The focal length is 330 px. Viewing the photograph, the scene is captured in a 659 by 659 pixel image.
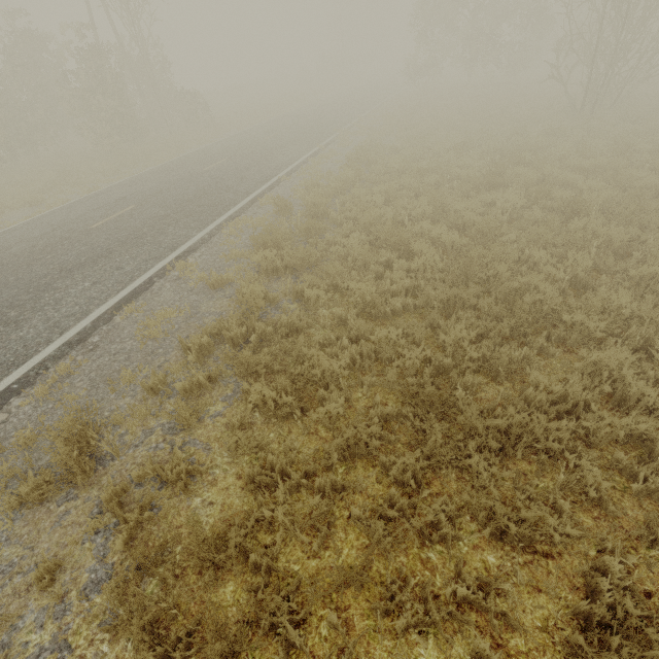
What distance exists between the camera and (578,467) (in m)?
3.37

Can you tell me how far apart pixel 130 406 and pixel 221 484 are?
1812 mm

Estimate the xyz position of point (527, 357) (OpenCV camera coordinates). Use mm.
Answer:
(2893, 413, 4809)

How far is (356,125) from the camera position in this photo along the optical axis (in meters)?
19.9

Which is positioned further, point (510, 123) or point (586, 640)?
point (510, 123)

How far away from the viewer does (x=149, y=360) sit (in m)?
5.39

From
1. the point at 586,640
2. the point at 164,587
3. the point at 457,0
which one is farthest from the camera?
the point at 457,0

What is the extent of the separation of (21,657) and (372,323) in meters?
5.32

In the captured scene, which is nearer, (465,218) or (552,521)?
(552,521)

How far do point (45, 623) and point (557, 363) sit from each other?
650 centimetres

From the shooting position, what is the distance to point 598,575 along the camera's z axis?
292 centimetres

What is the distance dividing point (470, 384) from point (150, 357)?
4947 millimetres

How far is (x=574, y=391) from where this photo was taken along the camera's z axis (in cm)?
405

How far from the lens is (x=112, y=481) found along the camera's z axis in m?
3.85

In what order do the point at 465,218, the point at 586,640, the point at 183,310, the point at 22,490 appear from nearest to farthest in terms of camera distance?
the point at 586,640 < the point at 22,490 < the point at 183,310 < the point at 465,218

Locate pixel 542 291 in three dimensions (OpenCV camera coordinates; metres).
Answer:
(3.51, -0.62, 5.43)

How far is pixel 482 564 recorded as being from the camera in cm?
309

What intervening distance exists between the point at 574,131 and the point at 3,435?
20.4 metres

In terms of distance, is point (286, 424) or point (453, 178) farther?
point (453, 178)

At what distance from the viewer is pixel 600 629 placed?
106 inches

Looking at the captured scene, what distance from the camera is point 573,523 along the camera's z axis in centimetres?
303
